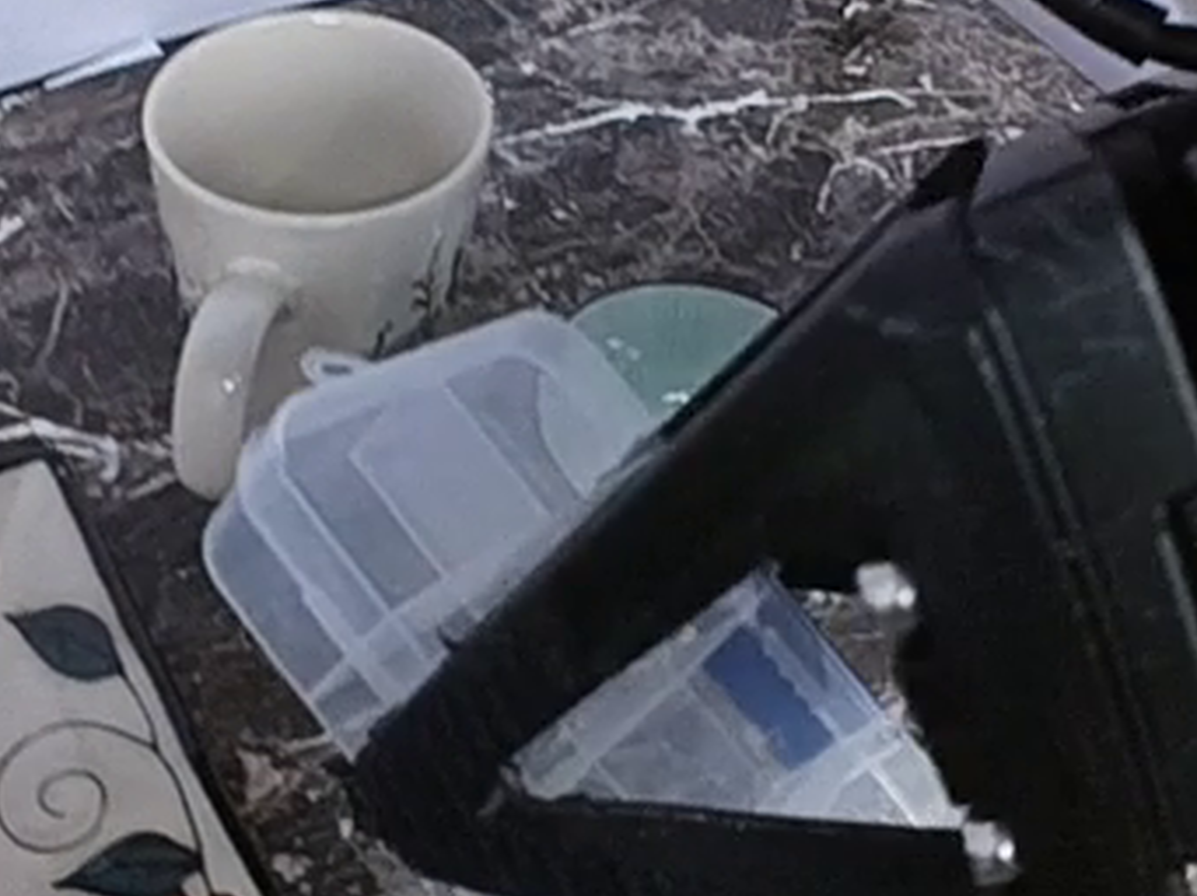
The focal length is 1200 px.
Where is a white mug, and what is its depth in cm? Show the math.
Pixel: (316, 141)
Endpoints: (178, 263), (467, 236)
Apparent size = √((467 − 178)² + (263 − 236)²) = 290 px
Actual size ≈ 7.5 cm
Depth = focal length × actual size / apparent size = 1200 × 7.5 / 290 = 31.0 cm
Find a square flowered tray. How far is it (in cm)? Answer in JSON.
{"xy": [36, 890], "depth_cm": 28.4}
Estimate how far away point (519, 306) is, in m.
0.46
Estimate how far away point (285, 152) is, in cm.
33.8
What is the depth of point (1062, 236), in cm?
6.0
